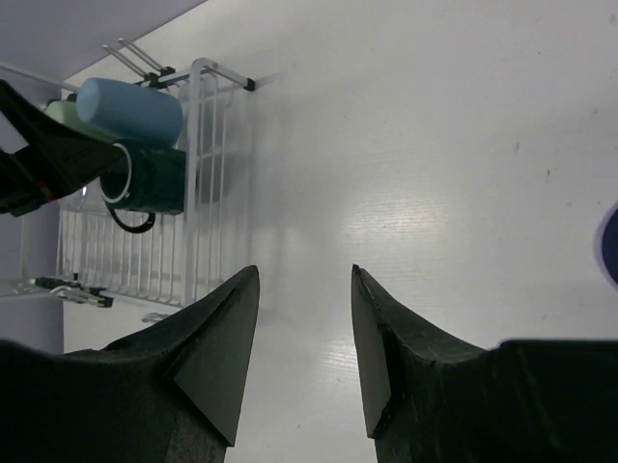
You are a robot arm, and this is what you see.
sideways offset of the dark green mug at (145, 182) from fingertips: 19 cm left
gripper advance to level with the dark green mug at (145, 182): 23 cm
